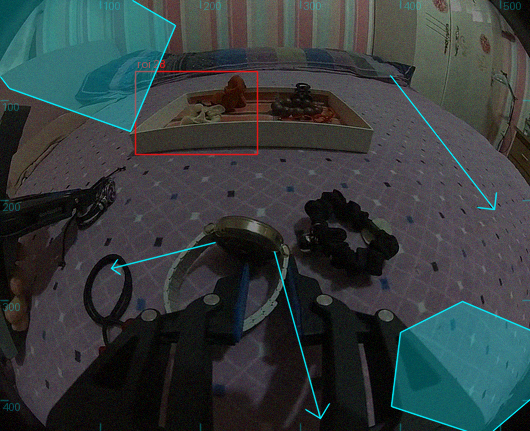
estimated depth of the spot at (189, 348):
5.0 centimeters.
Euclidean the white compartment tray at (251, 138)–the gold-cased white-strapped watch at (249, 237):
16.4 centimeters.
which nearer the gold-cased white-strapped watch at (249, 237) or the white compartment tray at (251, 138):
The gold-cased white-strapped watch.
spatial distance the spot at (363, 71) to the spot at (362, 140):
114.1 centimeters.
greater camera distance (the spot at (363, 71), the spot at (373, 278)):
The spot at (363, 71).
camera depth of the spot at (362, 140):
22.9 centimeters.
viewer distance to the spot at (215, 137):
23.6 centimeters.
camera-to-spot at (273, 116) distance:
32.9 centimeters.
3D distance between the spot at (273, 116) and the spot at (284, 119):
2.4 centimeters.
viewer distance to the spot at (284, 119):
31.7 centimeters.
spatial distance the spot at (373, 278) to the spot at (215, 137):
22.4 centimeters.
